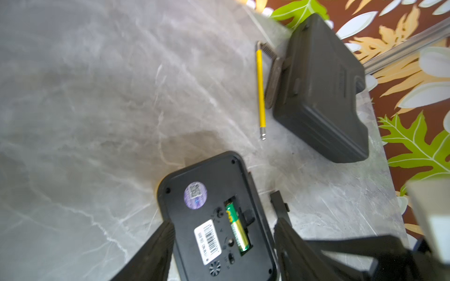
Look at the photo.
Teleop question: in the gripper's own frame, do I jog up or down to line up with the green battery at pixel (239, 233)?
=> down
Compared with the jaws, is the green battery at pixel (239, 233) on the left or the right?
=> right
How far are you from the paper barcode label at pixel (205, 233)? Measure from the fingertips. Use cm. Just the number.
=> 6.8
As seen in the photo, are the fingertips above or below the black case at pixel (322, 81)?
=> below
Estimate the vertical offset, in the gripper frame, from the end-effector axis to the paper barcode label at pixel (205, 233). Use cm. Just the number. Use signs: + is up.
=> -5.6
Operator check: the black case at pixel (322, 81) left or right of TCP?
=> right
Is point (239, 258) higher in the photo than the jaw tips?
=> no
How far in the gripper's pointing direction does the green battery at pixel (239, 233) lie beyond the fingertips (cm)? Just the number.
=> 4.5
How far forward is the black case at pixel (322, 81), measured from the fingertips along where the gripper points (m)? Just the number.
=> 0.213
